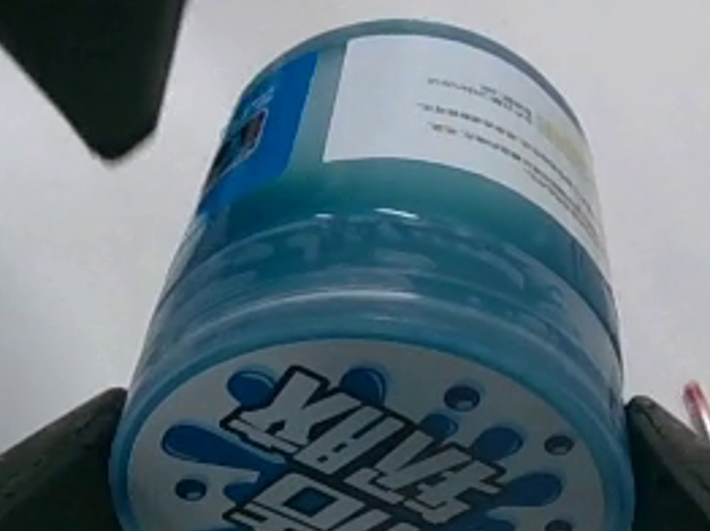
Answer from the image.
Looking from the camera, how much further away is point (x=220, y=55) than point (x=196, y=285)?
492 millimeters.
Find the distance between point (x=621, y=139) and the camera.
614 millimeters.
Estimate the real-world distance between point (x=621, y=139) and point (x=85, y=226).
304 millimeters.
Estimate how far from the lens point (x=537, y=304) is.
123 millimeters.
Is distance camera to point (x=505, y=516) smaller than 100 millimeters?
No.
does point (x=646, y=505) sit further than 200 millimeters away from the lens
No.
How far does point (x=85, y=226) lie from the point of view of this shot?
534 millimeters.
